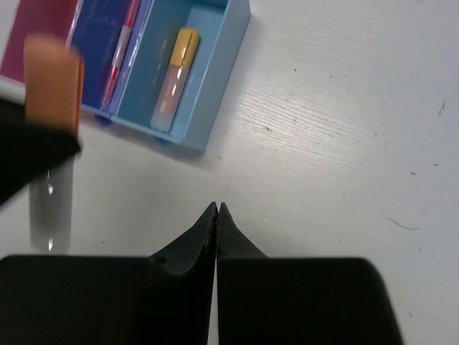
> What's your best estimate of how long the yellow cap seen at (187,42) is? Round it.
4 centimeters.
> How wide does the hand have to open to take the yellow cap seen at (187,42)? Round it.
2 centimeters.
